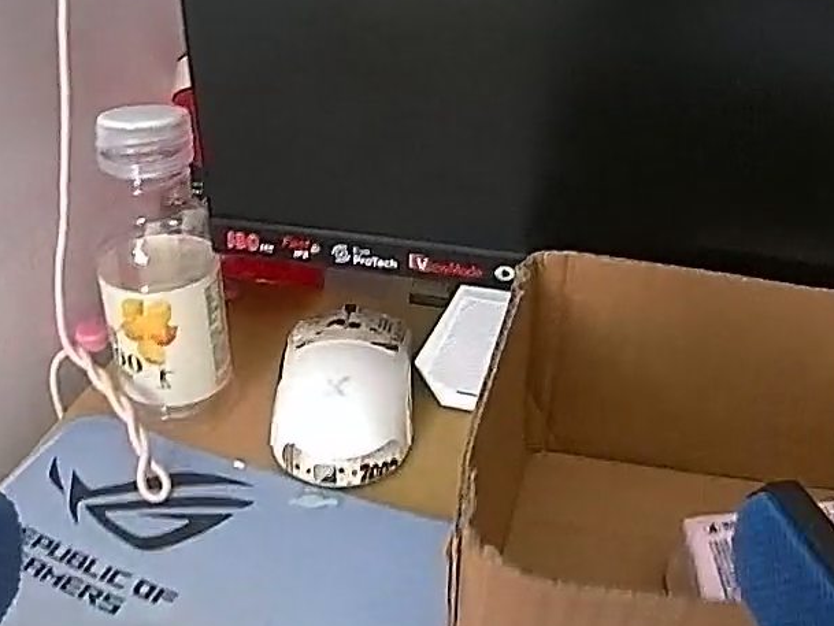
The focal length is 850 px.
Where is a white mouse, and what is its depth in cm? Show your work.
Location: (340, 428)
Opposite edges: (275, 395), (410, 395)
Apparent span = 410 - 275 = 135 px
True span ~ 6.0 cm
Distance = focal length * true span / apparent span = 850 * 6.0 / 135 = 37.8 cm
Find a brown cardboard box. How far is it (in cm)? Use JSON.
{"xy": [645, 397], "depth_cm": 33.0}
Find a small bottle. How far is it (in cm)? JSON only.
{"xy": [158, 267], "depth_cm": 35.9}
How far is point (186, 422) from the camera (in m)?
0.39
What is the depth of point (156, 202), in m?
0.35
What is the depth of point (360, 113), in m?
0.31
